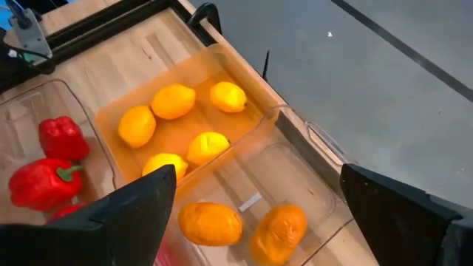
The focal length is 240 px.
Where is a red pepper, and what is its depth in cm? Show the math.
Pixel: (45, 185)
Edge pixels: (45, 158), (45, 210)
Size in the image = 210 − 158 = 52 px
Real size ≈ 7.8 cm
Distance from the camera = focal length × real size / size in the image = 240 × 7.8 / 52 = 36.0 cm
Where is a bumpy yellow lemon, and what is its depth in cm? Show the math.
Pixel: (227, 93)
Edge pixels: (210, 97), (246, 97)
Size in the image = 246 − 210 = 36 px
Real size ≈ 6.4 cm
Distance from the camera = focal length × real size / size in the image = 240 × 6.4 / 36 = 42.7 cm
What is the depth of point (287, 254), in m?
0.298
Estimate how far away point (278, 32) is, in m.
1.691
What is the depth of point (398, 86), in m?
1.443
